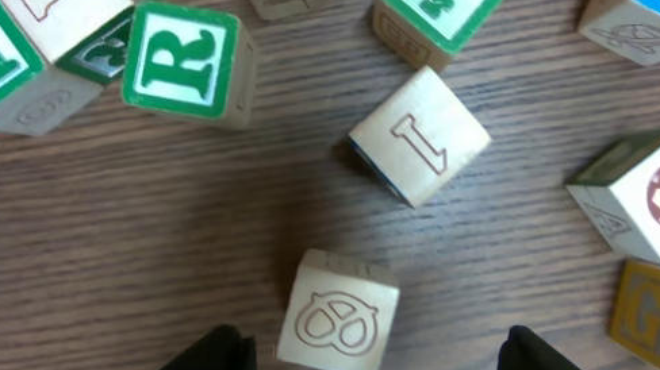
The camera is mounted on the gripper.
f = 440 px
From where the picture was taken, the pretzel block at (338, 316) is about 4.9 inches away.
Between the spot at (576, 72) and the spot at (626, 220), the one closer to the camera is the spot at (626, 220).
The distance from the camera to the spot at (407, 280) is 6.0 inches.
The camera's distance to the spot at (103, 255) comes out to 6.3 inches.
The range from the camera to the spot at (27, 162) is 6.3 inches.
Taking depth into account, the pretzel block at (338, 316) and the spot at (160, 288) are 2.8 inches apart.
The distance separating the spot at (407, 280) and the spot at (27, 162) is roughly 5.5 inches.
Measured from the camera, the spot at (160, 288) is 6.2 inches away.
